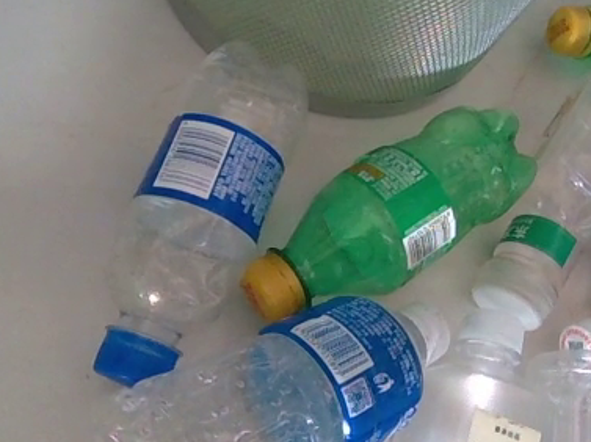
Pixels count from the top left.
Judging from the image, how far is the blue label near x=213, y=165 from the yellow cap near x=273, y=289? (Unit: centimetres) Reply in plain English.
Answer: The direct distance between the blue label near x=213, y=165 and the yellow cap near x=273, y=289 works out to 5.7 cm.
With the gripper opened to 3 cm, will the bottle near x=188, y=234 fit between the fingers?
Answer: no
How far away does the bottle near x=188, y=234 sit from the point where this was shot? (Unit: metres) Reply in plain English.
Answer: The camera sees the bottle near x=188, y=234 at a depth of 0.247 m.
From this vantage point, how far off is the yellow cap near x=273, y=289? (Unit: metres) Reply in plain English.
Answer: Looking through the camera, the yellow cap near x=273, y=289 is about 0.261 m away.
